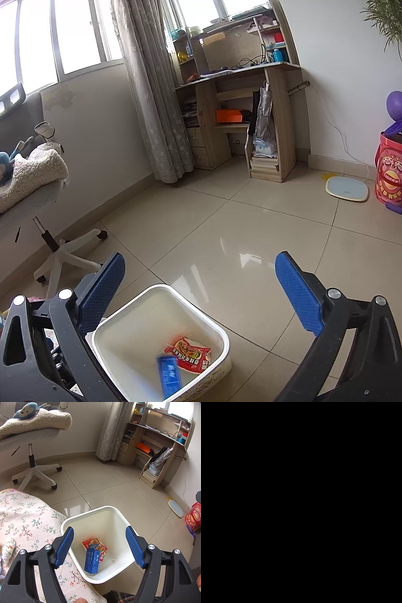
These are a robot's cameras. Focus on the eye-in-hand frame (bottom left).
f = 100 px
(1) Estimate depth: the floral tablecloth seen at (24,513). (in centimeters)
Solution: It's roughly 26.1 centimeters from the lens.
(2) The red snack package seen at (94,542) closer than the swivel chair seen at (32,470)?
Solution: Yes
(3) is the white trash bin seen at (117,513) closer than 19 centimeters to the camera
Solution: No
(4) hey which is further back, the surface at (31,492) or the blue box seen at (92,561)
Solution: The surface at (31,492) is more distant.
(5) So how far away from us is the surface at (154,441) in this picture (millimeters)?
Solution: Estimated at 1033 millimeters.
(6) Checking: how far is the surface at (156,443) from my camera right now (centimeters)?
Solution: Looks like 101.9 centimeters.
